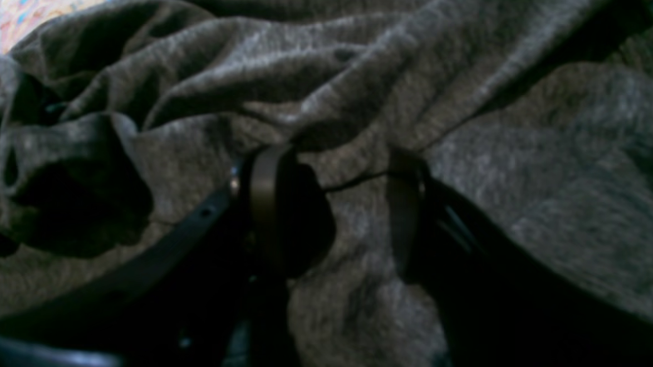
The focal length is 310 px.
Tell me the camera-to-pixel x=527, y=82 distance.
4.9 inches.
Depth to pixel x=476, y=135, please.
4.9 inches.
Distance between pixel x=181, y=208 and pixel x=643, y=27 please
8.2 inches.
